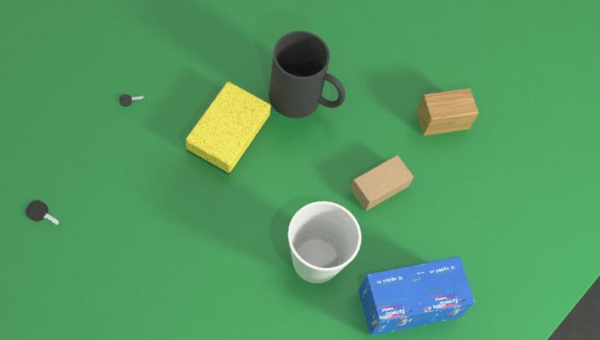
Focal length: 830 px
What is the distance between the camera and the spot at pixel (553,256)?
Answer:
From the viewpoint of this photo, the spot at pixel (553,256) is 116.1 centimeters away.
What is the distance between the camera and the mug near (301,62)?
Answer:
From the viewpoint of this photo, the mug near (301,62) is 121.4 centimeters away.
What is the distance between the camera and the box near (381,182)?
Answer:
From the viewpoint of this photo, the box near (381,182) is 114.8 centimeters away.
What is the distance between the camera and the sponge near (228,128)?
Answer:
From the viewpoint of this photo, the sponge near (228,128) is 115.9 centimeters away.
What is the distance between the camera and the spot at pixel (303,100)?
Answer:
From the viewpoint of this photo, the spot at pixel (303,100) is 117.0 centimeters away.
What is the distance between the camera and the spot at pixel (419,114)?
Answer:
From the viewpoint of this photo, the spot at pixel (419,114) is 122.6 centimeters away.
